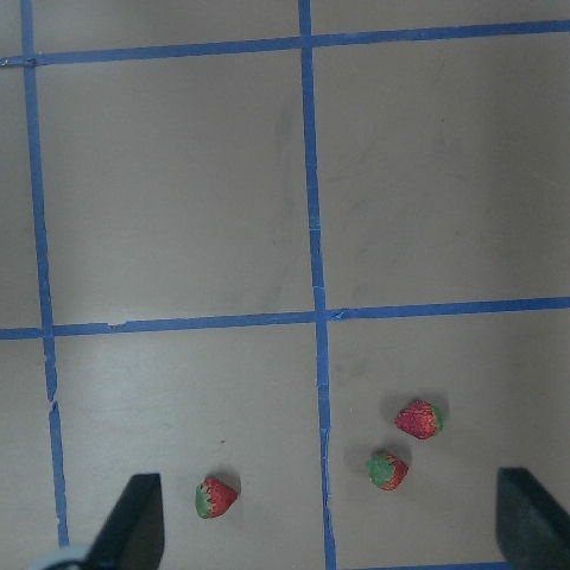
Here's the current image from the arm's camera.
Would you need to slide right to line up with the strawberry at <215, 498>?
no

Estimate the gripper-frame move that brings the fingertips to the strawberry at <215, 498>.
left: 7.5 cm, down: 15.6 cm, forward: 29.9 cm

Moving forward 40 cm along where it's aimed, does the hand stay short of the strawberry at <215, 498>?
no

